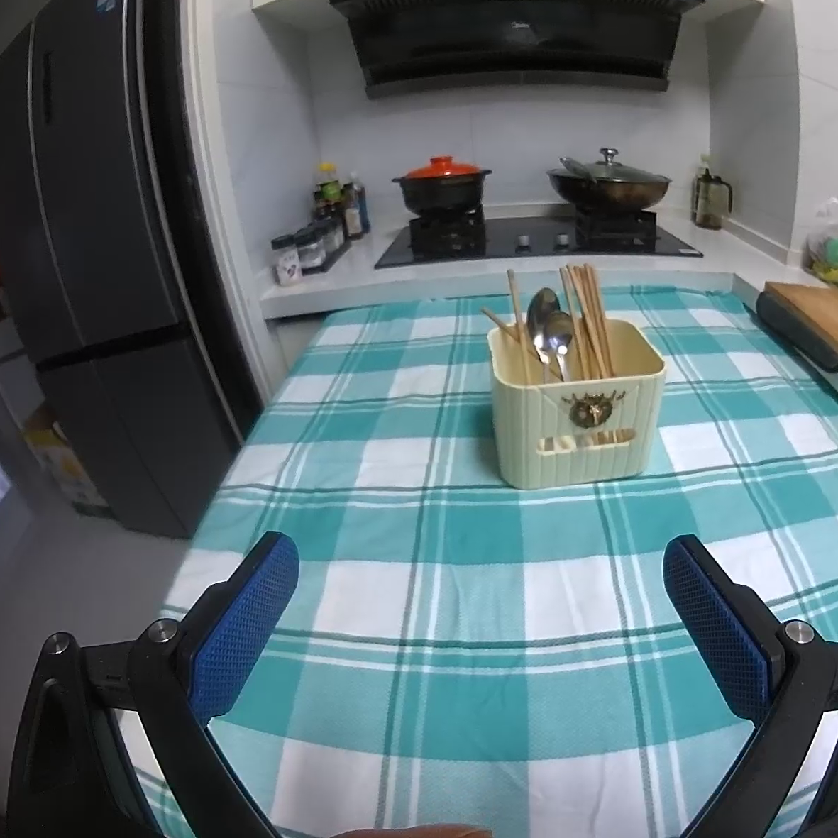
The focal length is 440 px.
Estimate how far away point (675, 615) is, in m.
0.302
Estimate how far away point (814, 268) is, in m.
0.782
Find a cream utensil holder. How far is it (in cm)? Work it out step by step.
Location: (562, 433)
Edges: (493, 410), (660, 398)
Size in pixels = √((660 − 493)² + (410 − 398)²) = 167 px
Actual size ≈ 15.6 cm
Depth = focal length × actual size ÷ size in pixels = 440 × 15.6 ÷ 167 = 41.1 cm
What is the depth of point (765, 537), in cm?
34.6
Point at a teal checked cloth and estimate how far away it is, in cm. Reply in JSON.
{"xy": [480, 651], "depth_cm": 29.8}
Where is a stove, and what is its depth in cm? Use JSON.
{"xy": [472, 235], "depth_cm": 100.1}
